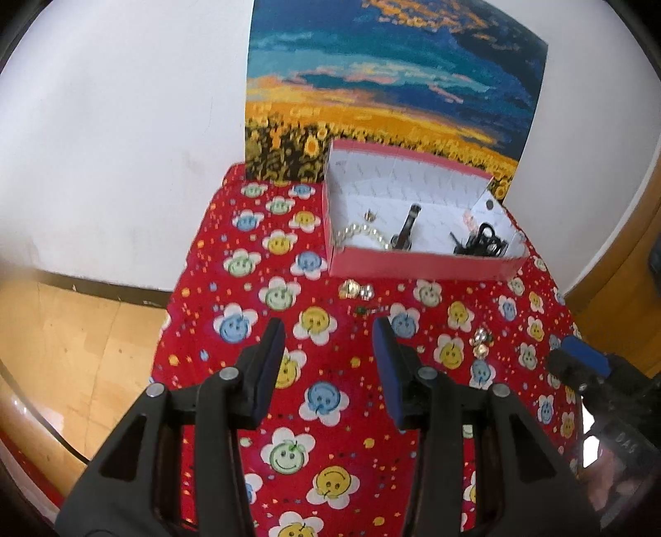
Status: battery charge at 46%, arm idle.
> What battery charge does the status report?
46%
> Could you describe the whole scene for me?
A table covered with a red cloth patterned with smiling flowers stands against a white wall, with a colorful landscape picture behind it. An open pink box with a white interior holds a beaded bracelet and some dark items, and a few small shiny trinkets lie on the cloth. Black gripper jaws reach in from the bottom of the view.
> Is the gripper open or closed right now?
It's open.
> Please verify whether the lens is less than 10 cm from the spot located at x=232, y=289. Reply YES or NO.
NO
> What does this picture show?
It shows a black gripper over a red flower-patterned cloth with an open pink box of small accessories and a few trinkets beside it.
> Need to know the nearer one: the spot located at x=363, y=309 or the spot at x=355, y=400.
The spot at x=355, y=400
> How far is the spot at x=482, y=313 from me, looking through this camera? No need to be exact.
Approx. 26 cm
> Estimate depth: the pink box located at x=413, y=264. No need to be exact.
Approx. 25 cm
